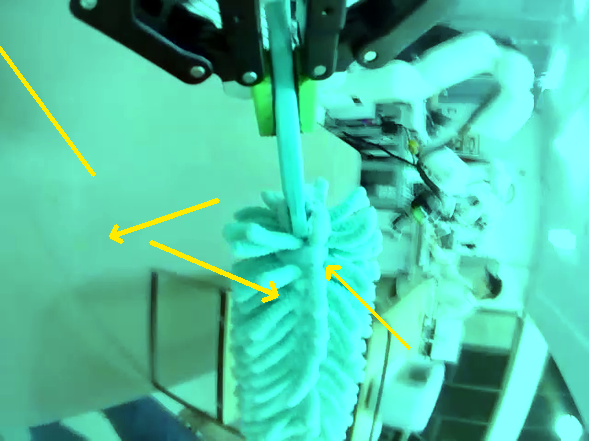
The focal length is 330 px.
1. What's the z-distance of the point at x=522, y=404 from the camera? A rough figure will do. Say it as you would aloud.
fourteen feet
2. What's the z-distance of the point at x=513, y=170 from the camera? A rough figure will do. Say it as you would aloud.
seventeen feet
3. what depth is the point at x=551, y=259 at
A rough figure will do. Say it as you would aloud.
thirteen feet
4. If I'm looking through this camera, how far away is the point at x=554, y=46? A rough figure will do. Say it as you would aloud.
nine feet
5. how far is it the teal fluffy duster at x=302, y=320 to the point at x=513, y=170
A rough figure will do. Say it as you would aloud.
twenty-one feet
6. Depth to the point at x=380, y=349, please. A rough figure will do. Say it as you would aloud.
one foot
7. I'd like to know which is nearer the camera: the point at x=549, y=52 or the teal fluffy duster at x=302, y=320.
the teal fluffy duster at x=302, y=320
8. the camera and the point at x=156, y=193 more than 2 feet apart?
no
